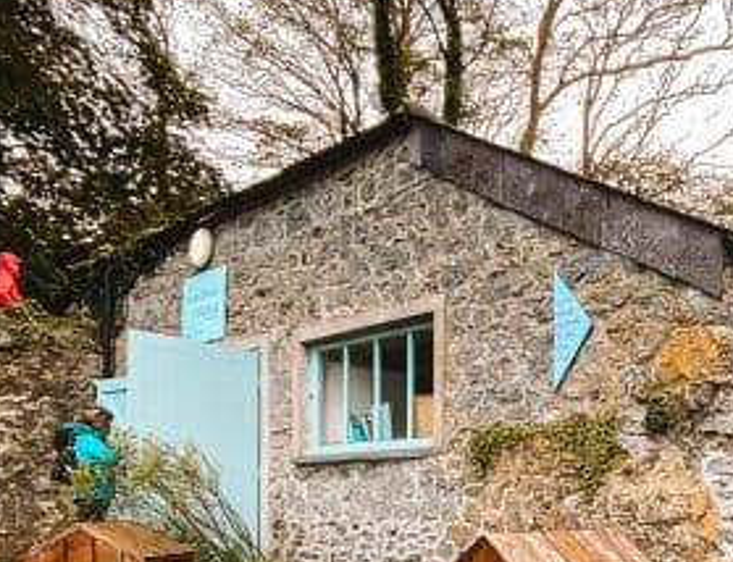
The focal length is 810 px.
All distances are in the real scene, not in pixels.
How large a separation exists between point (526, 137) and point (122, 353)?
8.43 m

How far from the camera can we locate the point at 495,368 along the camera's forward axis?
565cm

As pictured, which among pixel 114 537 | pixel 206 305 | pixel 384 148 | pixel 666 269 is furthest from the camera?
pixel 206 305

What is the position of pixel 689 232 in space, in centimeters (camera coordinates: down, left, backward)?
(-28, -190, -462)

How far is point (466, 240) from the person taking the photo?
6.01 m

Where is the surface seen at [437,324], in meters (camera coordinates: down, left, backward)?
(0.35, -0.56, -6.10)

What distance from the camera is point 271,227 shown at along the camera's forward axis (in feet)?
26.1

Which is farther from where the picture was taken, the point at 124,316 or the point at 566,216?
the point at 124,316

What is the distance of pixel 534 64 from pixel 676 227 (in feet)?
35.9

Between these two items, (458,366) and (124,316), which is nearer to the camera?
(458,366)

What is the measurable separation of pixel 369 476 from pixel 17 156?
10.0m

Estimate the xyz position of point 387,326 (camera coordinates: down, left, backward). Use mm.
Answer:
(403, -204, -6694)

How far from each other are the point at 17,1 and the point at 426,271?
931 centimetres

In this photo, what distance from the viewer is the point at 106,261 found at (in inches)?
394

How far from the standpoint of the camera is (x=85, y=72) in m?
13.9

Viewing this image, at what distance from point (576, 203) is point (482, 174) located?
91 centimetres

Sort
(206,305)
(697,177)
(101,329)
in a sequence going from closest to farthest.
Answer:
(206,305), (101,329), (697,177)

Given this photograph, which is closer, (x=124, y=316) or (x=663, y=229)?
(x=663, y=229)

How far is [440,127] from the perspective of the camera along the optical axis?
20.7 ft

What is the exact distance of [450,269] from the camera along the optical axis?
6097 millimetres

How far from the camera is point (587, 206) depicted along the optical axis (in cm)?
517

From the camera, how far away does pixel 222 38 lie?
49.9 feet

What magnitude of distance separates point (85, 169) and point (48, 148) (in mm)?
600
